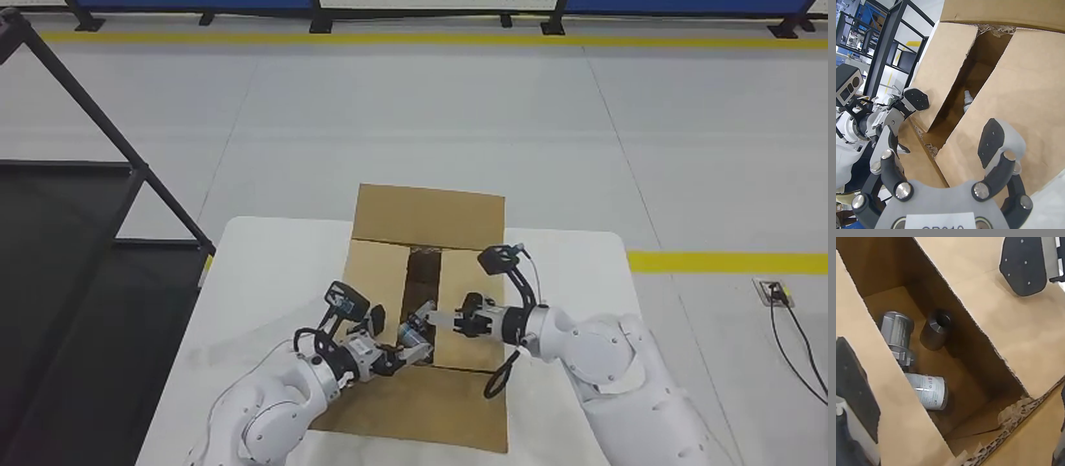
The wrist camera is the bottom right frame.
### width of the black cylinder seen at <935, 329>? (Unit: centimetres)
3.3 cm

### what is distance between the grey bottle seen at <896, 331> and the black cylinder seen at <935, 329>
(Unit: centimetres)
4.7 cm

